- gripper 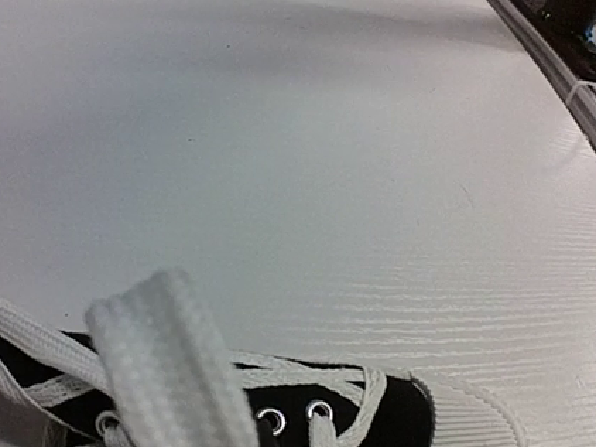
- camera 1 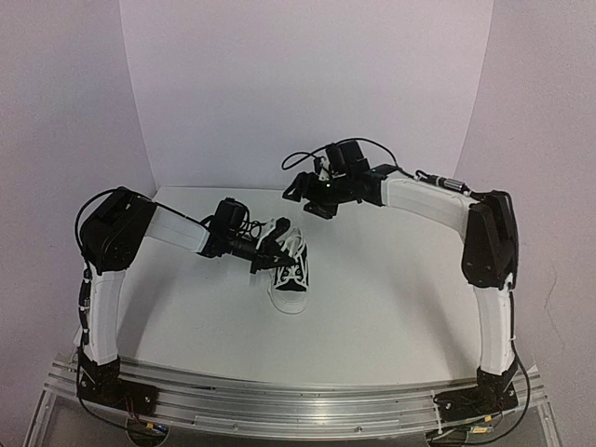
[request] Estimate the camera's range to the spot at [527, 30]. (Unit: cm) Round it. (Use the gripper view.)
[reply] 47
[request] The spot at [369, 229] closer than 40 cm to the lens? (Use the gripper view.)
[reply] Yes
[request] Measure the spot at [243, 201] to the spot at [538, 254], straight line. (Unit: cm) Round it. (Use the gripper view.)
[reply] 17
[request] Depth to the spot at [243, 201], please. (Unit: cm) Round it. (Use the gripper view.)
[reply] 24
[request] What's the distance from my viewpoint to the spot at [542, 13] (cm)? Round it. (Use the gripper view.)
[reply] 46
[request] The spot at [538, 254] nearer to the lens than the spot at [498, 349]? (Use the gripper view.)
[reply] No
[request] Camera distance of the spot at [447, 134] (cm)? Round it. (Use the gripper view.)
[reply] 31
